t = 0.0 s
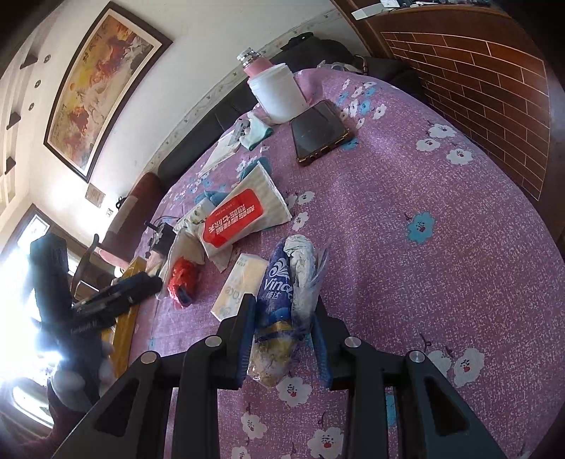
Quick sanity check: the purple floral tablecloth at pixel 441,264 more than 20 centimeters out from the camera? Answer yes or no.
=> no
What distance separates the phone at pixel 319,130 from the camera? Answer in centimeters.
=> ~26.2 centimeters
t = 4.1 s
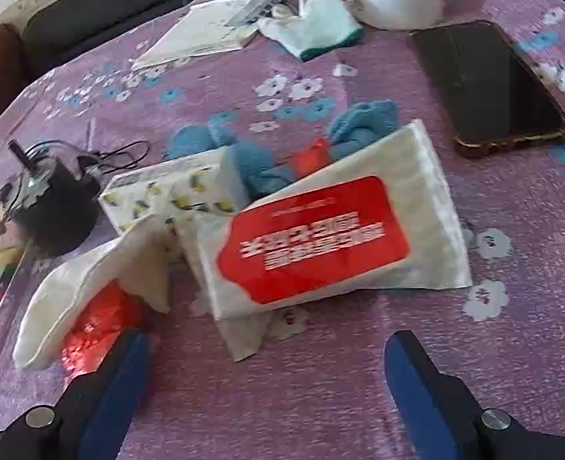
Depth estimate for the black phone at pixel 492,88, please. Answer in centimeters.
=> ~23.2 centimeters
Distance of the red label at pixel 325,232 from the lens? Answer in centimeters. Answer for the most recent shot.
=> ~17.0 centimeters
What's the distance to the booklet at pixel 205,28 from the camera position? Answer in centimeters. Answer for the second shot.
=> ~50.0 centimeters
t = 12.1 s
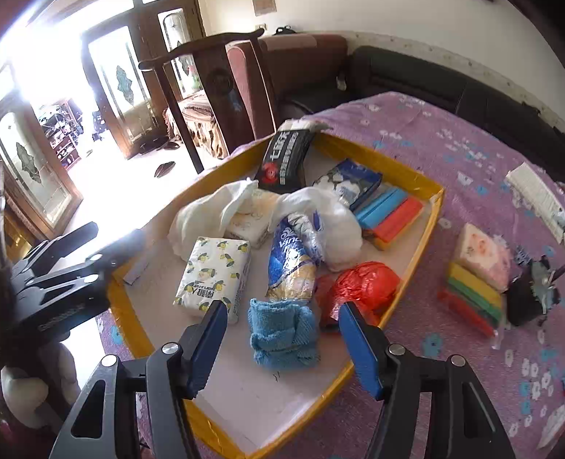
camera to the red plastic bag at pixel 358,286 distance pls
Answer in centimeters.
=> ~15.2 centimeters
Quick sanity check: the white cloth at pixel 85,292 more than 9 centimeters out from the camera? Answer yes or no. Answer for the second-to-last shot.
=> yes
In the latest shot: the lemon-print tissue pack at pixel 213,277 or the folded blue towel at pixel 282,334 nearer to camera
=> the folded blue towel
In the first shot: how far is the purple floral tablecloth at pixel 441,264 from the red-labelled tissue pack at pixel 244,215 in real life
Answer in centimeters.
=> ~19.0 centimeters
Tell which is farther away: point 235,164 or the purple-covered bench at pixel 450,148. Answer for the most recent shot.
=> the purple-covered bench at pixel 450,148
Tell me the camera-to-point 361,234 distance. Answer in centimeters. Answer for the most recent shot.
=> ~21.1 centimeters
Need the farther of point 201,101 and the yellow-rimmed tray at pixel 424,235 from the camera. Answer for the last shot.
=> point 201,101
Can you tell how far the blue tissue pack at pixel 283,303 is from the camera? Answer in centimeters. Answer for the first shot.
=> ~10.1 centimeters
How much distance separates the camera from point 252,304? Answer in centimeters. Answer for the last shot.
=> ~13.9 centimeters
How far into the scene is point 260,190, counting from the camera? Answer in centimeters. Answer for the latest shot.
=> ~25.1 centimeters
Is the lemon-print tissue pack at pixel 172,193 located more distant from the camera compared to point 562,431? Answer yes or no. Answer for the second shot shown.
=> yes
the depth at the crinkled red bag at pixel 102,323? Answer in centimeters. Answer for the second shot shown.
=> ~17.2 centimeters
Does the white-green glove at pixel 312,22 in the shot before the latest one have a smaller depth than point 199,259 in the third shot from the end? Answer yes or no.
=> no
